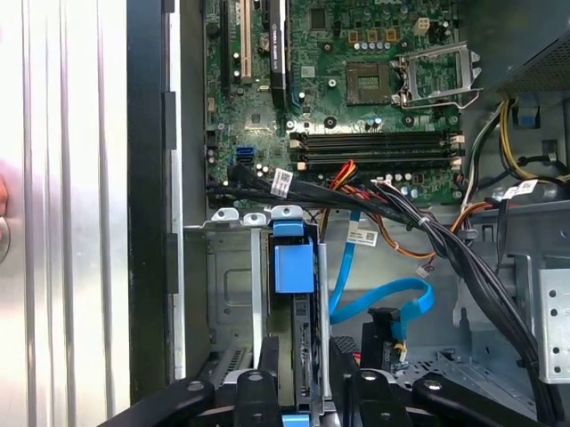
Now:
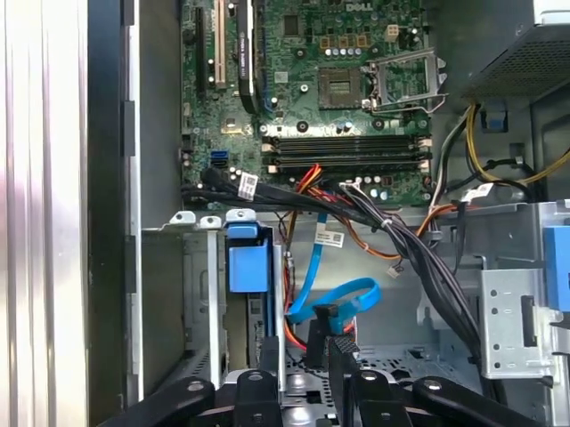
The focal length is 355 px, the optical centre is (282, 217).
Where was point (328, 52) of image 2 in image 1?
[356, 46]
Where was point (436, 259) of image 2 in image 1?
[477, 258]
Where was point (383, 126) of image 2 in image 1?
[413, 122]
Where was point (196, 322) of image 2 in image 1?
[220, 323]
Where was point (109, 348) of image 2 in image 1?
[151, 352]
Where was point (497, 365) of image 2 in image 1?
[557, 369]
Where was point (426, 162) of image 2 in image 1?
[459, 159]
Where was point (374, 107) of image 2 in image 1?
[404, 102]
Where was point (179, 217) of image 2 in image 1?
[221, 214]
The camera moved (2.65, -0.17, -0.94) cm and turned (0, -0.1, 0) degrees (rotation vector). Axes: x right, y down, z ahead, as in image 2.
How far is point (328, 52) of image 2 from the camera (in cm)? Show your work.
Same point in image 1: (356, 46)
Lens distortion: small
With the camera's turn undone = (356, 46) rotated by (0, 0.1, 0) degrees = (357, 46)
Parallax in x = 357 - 328 = 29 px
Pixels from centre = 357 - 282 = 75 px
Depth = (focal length · move right - pixels from centre · move ahead) / parallax = (355 · 2.65 - 75 · (-0.94)) / 29 = (940.75 - (-70.5)) / 29 = 1011.25 / 29 = 34.9 cm
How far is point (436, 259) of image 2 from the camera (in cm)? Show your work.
Same point in image 1: (477, 258)
Lens distortion: small
With the camera's turn undone = (477, 258) rotated by (0, 0.1, 0) degrees = (478, 258)
Parallax in x = 478 - 436 = 42 px
Pixels from centre = 478 - 282 = 196 px
Depth = (focal length · move right - pixels from centre · move ahead) / parallax = (355 · 2.65 - 196 · (-0.94)) / 42 = (940.75 - (-184.24)) / 42 = 1124.99 / 42 = 26.8 cm
